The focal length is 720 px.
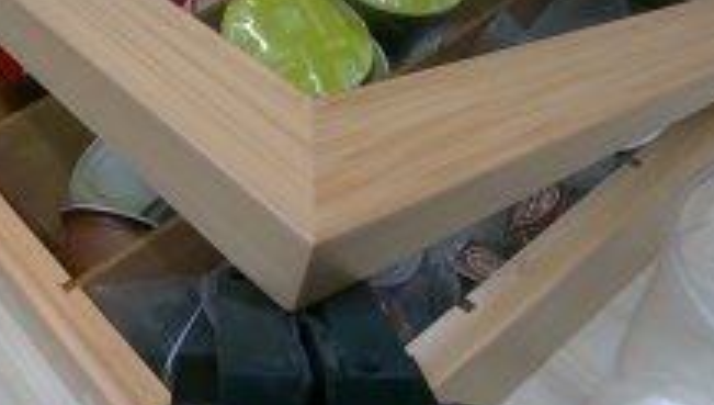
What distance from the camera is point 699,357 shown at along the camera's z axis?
0.17 meters

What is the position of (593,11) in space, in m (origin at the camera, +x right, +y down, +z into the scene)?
(0.074, -0.061, 0.255)

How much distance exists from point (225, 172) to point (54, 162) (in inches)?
6.47

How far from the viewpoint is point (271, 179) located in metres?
0.09

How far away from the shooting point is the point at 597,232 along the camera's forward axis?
19.5cm

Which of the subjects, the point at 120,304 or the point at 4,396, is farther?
the point at 4,396

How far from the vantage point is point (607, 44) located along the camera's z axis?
0.18m

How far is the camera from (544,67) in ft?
0.52

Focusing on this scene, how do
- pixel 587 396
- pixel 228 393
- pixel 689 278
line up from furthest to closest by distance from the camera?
pixel 587 396, pixel 689 278, pixel 228 393

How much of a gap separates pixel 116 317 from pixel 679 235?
13.3 centimetres

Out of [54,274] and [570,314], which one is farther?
[570,314]

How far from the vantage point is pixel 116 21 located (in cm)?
12.8

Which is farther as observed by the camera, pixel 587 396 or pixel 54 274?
pixel 587 396

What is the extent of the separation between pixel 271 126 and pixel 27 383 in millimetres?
181

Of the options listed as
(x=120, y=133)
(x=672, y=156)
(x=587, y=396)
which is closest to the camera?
(x=120, y=133)

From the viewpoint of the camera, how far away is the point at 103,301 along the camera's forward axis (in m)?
0.18

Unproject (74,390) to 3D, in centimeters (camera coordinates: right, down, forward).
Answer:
(-9.6, 6.4, 22.7)

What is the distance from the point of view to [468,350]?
0.553 feet

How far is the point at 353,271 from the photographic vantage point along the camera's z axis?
0.309 ft

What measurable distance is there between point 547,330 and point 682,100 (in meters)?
0.07

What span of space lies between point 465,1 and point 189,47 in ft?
0.59

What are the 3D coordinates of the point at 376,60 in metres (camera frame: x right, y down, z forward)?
(0.005, -0.049, 0.259)
